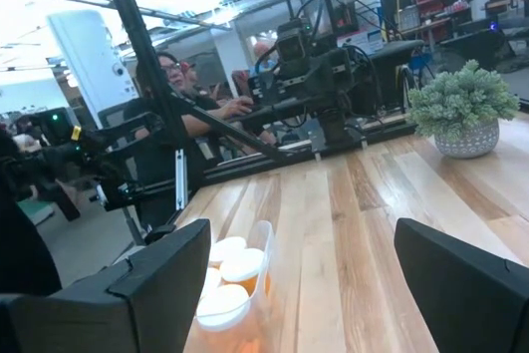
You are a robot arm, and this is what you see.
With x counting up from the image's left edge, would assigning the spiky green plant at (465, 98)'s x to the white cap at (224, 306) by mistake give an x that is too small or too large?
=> too large
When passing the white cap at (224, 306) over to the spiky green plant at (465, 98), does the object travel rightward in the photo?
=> yes
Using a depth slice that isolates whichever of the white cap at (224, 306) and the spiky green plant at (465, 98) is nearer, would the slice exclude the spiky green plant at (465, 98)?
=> yes
